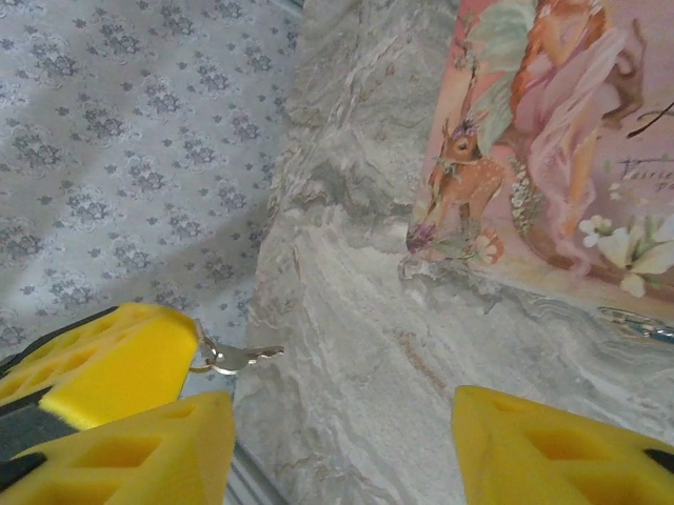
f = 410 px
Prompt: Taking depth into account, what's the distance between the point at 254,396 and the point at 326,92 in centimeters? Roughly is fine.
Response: 42 cm

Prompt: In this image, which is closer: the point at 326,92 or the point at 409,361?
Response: the point at 409,361

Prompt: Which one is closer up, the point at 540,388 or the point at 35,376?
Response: the point at 35,376

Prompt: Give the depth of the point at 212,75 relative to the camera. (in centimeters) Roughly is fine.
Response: 63 cm

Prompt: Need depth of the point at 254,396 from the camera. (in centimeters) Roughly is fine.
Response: 56 cm

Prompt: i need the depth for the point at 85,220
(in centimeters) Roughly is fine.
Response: 55 cm

